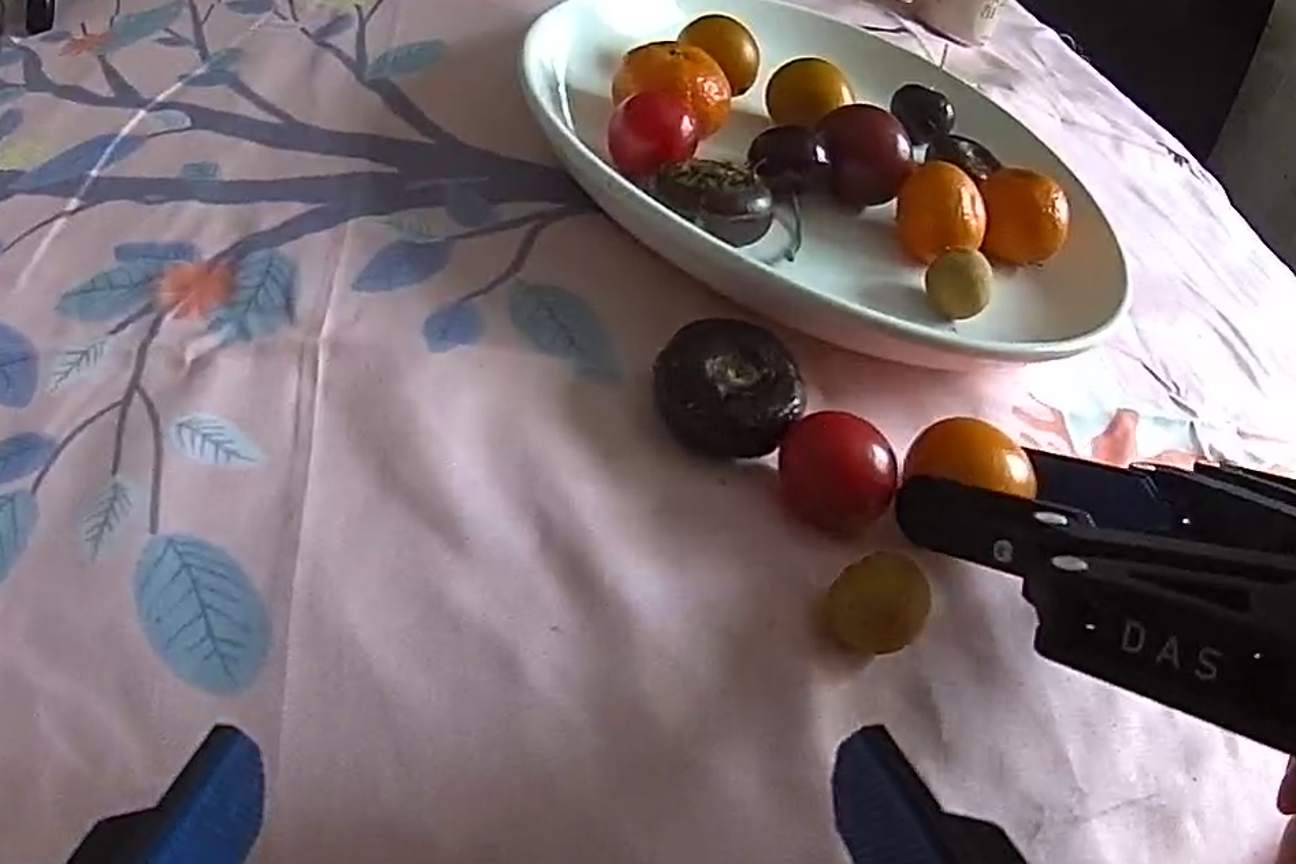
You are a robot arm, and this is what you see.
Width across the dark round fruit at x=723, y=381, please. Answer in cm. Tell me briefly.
I'd put it at 4.0 centimetres.
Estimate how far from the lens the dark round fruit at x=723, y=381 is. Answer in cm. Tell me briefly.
21.2 centimetres, roughly.
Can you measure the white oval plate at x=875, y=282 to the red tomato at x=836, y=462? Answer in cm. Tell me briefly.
Best guess: 10.7 centimetres.
